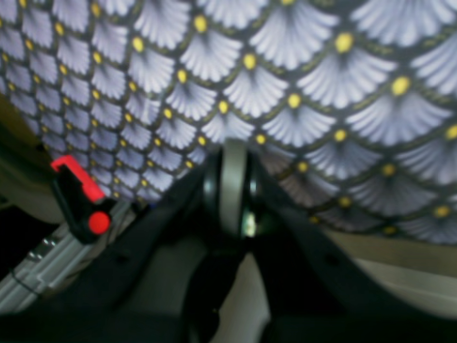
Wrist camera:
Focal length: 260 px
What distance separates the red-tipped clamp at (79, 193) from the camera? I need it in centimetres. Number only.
27.1
